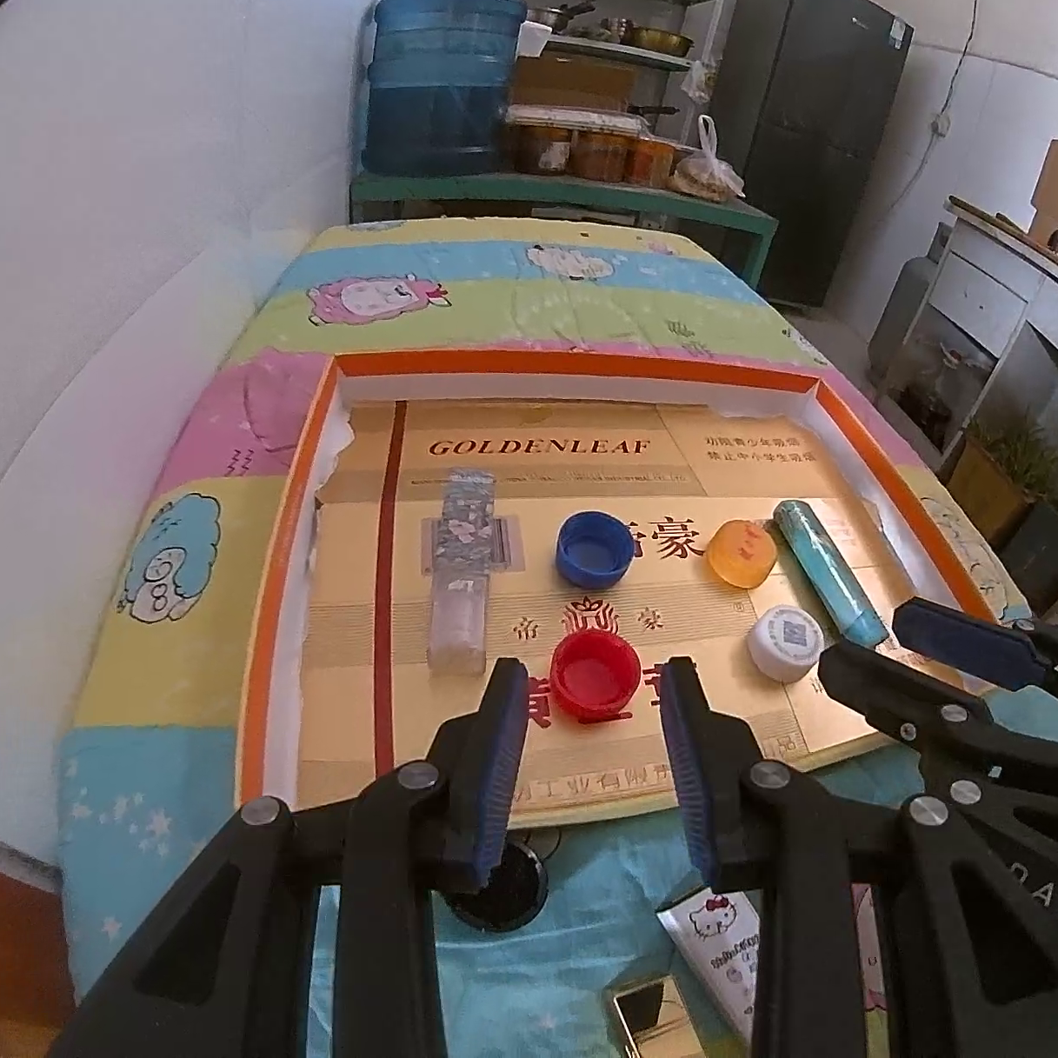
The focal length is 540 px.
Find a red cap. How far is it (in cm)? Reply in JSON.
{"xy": [596, 671], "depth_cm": 18.1}
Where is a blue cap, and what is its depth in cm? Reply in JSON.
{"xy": [592, 545], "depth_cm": 21.2}
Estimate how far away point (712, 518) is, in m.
0.247
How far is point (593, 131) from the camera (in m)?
0.780
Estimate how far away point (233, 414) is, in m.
0.250
